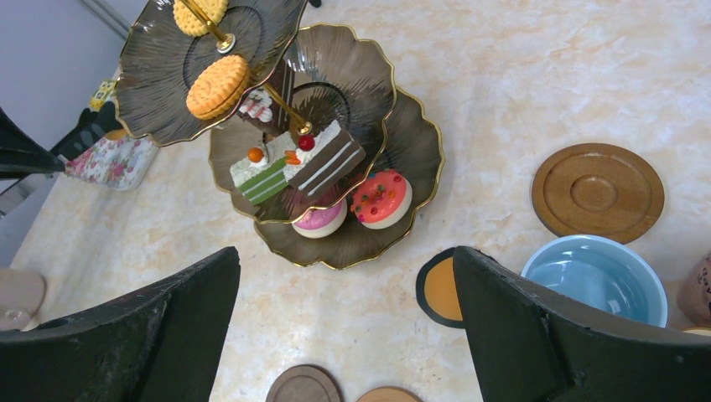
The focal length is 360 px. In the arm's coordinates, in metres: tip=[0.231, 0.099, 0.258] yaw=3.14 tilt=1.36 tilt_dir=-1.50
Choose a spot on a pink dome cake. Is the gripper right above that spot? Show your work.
Pink dome cake: pixel (322, 221)
Where the gripper would land: (437, 334)
Offset right in the image ≈ -0.108 m
Offset up in the image ≈ 0.119 m
Image right, in the arm's axes = (cos(yaw), sin(yaw)) = (cos(3.14), sin(3.14)) = (-1.000, 0.002)
Image up, in the arm's axes = (-sin(yaw), cos(yaw)) = (-0.002, -1.000)
Move = offset right × image right + offset up × image up = -0.108 × (-1.000, 0.002) + 0.119 × (-0.002, -1.000) = (0.108, -0.119) m
New position = tip + move = (0.231, 0.099) + (0.108, -0.119) = (0.339, -0.020) m
Length of the move = √(0.108² + (-0.119)²) = 0.161 m
Lined up (within 0.02 m)? 0.161 ≥ 0.02, so no
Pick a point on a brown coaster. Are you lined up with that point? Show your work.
Brown coaster: pixel (599, 190)
Where the gripper would land: (437, 334)
Offset right in the image ≈ 0.172 m
Offset up in the image ≈ 0.122 m
Image right, in the arm's axes = (cos(yaw), sin(yaw)) = (cos(3.14), sin(3.14)) = (-1.000, 0.002)
Image up, in the arm's axes = (-sin(yaw), cos(yaw)) = (-0.002, -1.000)
Move = offset right × image right + offset up × image up = 0.172 × (-1.000, 0.002) + 0.122 × (-0.002, -1.000) = (-0.172, -0.122) m
New position = tip + move = (0.231, 0.099) + (-0.172, -0.122) = (0.059, -0.023) m
Length of the move = √((-0.172)² + (-0.122)²) = 0.211 m
Lined up (within 0.02 m)? 0.211 ≥ 0.02, so no
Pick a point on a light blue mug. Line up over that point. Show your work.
Light blue mug: pixel (583, 265)
Where the gripper would land: (437, 334)
Offset right in the image ≈ 0.137 m
Offset up in the image ≈ 0.047 m
Image right, in the arm's axes = (cos(yaw), sin(yaw)) = (cos(3.14), sin(3.14)) = (-1.000, 0.002)
Image up, in the arm's axes = (-sin(yaw), cos(yaw)) = (-0.002, -1.000)
Move = offset right × image right + offset up × image up = 0.137 × (-1.000, 0.002) + 0.047 × (-0.002, -1.000) = (-0.137, -0.047) m
New position = tip + move = (0.231, 0.099) + (-0.137, -0.047) = (0.094, 0.052) m
Length of the move = √((-0.137)² + (-0.047)²) = 0.145 m
Lined up already (within 0.02 m)? 0.145 ≥ 0.02, so no
